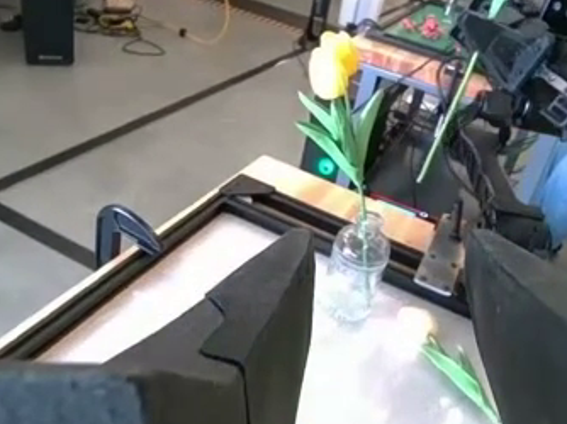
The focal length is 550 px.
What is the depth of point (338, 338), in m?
0.613
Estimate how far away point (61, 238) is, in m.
1.900
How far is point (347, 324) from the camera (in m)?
0.635
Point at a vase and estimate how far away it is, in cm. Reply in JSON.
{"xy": [360, 248], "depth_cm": 62.0}
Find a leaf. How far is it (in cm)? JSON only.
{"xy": [321, 117], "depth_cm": 55.1}
